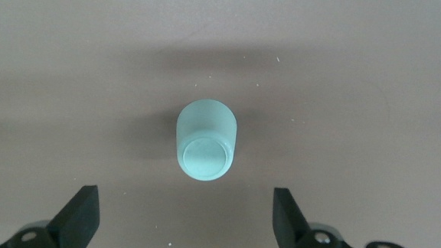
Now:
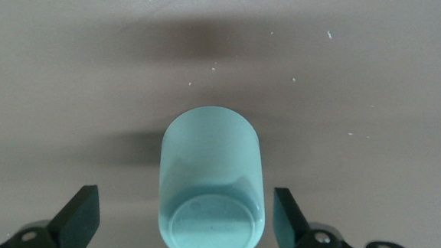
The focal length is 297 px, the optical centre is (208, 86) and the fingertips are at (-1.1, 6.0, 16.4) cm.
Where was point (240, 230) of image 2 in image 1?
[219, 159]
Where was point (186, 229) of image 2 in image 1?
[192, 157]
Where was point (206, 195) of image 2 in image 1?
[203, 138]
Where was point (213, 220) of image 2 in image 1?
[206, 153]
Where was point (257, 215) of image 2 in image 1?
[229, 153]
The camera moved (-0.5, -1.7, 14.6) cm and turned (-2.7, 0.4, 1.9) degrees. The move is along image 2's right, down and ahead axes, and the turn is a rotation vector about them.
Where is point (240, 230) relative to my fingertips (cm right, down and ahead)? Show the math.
Match in image 1: (219, 159)
Lens distortion: small
Corrected for the turn = (219, 159) rotated by (2.7, -0.4, -1.9) degrees = (219, 144)
Shift in y = 144 - 230 = -86 px
Pixels from centre = 144 - 86 = 58 px
Depth = (focal length * move down - pixels from centre * move ahead) / shift = (297 * (-1.7) - 58 * 14.6) / (-86) = (-504.9 - 846.8) / (-86) = -1351.7 / (-86) = 15.7 cm
Right of the camera = (x - centre x) * depth / focal length = (240 - 208) * 15.7 / 297 = 1.7 cm
Down from the camera = (y - centre y) * depth / focal length = (230 - 86) * 15.7 / 297 = 7.6 cm
Offset = (right, down, depth) - fingertips = (1.7, 7.6, 15.7) - (-1.1, 6.0, 16.4) = (2.8, 1.6, -0.7) cm
If I closed now, would that point be between the fingertips? maybe
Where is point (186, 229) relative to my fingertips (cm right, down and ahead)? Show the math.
Match in image 1: (192, 157)
Lens distortion: small
Corrected for the turn = (192, 157) rotated by (2.7, -0.4, -1.9) degrees = (192, 143)
Shift in y = 143 - 229 = -86 px
Pixels from centre = 143 - 86 = 57 px
Depth = (focal length * move down - pixels from centre * move ahead) / shift = (297 * (-1.7) - 57 * 14.6) / (-86) = (-504.9 - 832.2) / (-86) = -1337.1 / (-86) = 15.5 cm
Right of the camera = (x - centre x) * depth / focal length = (186 - 208) * 15.5 / 297 = -1.1 cm
Down from the camera = (y - centre y) * depth / focal length = (229 - 86) * 15.5 / 297 = 7.5 cm
Offset = (right, down, depth) - fingertips = (-1.1, 7.5, 15.5) - (-1.1, 6.0, 16.4) = (0.0, 1.5, -0.9) cm
If I closed now, would that point be between the fingertips? maybe
